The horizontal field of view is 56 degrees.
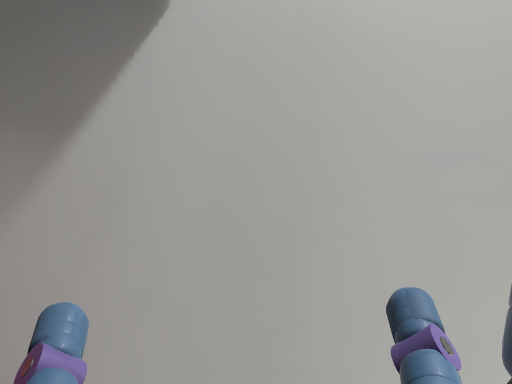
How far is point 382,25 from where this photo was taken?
0.709m

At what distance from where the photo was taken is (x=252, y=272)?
2.340ft

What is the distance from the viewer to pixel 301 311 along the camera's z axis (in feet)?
2.414

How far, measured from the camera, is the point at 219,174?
2.253 ft

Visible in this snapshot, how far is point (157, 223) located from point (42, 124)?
20.0 centimetres

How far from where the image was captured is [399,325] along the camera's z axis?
204 mm

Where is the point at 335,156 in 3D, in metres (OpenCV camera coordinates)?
(0.119, -0.053, 0.718)

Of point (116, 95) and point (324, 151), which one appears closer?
point (116, 95)

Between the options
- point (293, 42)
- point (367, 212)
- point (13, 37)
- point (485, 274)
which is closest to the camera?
point (13, 37)

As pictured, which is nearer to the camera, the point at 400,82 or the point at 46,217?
the point at 46,217

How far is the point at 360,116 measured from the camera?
0.719m

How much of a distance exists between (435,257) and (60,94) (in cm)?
60.9

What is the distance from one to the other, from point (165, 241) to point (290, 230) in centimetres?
18.4

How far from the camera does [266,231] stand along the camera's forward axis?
2.330 ft

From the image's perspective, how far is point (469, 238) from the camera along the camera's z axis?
2.557ft

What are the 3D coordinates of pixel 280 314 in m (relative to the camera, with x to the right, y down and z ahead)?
(0.037, 0.186, 0.730)

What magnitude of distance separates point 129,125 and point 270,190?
21.8cm

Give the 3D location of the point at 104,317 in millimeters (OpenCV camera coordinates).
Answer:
(-213, 177, 677)

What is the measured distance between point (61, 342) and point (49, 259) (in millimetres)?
505

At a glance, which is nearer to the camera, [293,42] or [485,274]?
[293,42]

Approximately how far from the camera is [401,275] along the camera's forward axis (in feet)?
2.502

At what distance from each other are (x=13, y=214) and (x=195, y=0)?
376 millimetres

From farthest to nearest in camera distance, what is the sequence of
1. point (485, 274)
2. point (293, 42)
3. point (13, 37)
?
point (485, 274) → point (293, 42) → point (13, 37)
